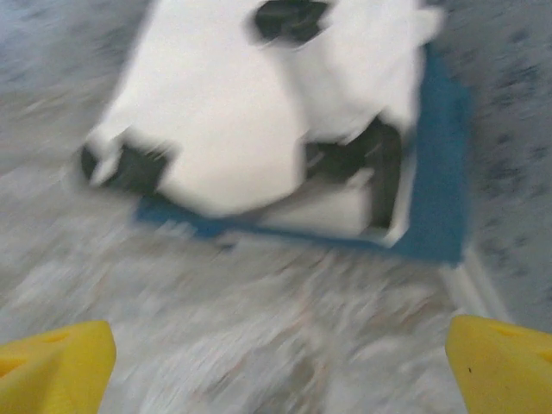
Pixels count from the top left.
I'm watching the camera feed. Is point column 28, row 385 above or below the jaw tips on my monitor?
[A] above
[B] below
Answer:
B
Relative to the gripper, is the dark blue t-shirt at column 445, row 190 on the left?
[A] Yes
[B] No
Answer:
B
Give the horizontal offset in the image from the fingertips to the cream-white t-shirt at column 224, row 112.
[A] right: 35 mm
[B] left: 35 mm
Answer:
B
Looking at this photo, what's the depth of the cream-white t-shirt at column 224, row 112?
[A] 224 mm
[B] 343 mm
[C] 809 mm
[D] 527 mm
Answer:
A
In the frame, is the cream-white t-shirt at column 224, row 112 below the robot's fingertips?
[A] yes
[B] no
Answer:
B
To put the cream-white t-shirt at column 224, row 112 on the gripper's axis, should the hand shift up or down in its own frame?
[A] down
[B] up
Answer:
B
